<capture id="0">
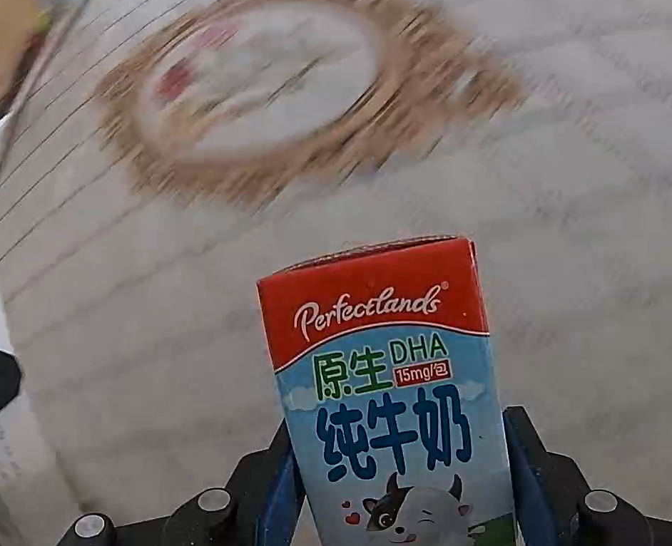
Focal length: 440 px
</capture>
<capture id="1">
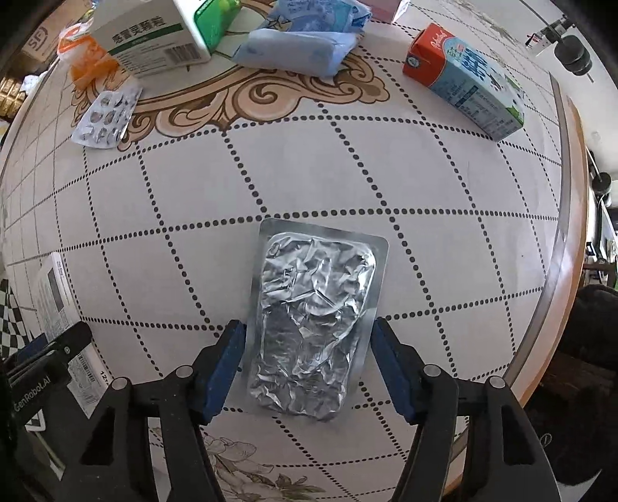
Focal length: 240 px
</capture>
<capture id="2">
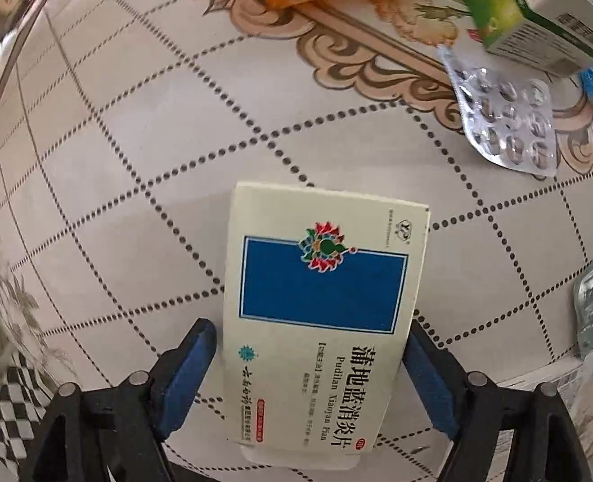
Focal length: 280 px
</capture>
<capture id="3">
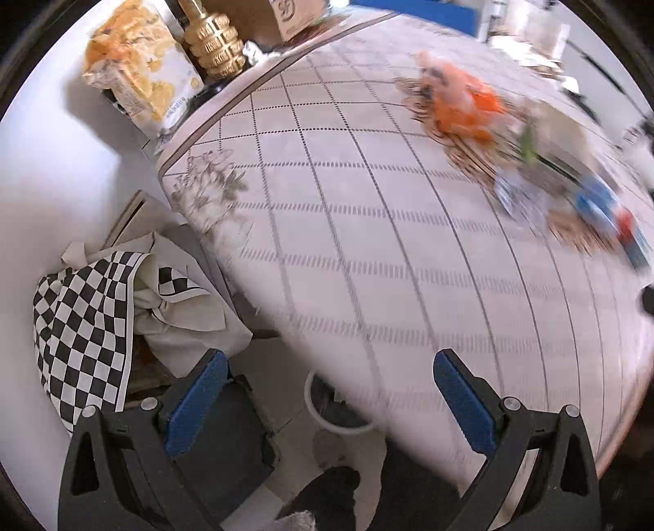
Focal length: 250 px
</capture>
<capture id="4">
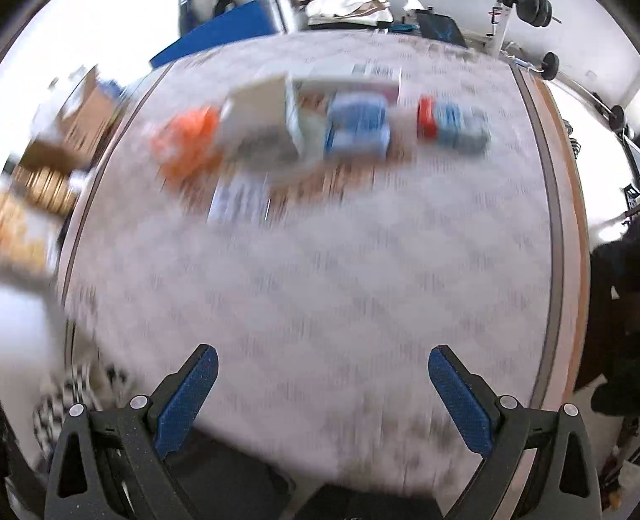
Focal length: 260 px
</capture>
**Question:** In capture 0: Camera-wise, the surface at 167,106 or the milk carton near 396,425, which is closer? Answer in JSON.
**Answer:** {"answer": "milk carton near 396,425"}

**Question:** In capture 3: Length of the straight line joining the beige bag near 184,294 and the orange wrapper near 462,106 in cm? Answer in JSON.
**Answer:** {"answer_cm": 61.3}

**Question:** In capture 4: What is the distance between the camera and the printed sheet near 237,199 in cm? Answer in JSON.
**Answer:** {"answer_cm": 27.0}

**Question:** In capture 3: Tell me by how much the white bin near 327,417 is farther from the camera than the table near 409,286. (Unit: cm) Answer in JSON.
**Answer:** {"answer_cm": 44.2}

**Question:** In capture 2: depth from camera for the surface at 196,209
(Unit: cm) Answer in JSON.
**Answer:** {"answer_cm": 13.4}

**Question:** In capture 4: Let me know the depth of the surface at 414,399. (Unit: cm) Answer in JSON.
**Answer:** {"answer_cm": 19.1}

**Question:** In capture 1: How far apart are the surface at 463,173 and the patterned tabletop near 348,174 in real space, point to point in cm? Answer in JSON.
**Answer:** {"answer_cm": 8.6}

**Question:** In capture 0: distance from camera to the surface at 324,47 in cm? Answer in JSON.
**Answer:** {"answer_cm": 26.0}

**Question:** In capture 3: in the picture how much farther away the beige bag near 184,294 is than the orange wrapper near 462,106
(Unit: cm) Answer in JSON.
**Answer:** {"answer_cm": 30.9}

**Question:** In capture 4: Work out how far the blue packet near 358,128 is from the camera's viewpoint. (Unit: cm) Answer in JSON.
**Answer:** {"answer_cm": 26.0}

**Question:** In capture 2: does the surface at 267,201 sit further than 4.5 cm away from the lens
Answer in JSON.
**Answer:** {"answer": true}

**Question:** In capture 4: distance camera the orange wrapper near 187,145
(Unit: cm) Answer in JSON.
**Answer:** {"answer_cm": 28.0}

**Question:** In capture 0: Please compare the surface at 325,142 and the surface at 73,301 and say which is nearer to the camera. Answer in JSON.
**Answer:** {"answer": "surface at 325,142"}

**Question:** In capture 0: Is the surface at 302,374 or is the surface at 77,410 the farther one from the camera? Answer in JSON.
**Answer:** {"answer": "surface at 77,410"}

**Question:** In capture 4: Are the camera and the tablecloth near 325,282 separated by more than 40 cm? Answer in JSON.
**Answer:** {"answer": false}

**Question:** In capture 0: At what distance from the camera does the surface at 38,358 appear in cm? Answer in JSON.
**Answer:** {"answer_cm": 31.2}

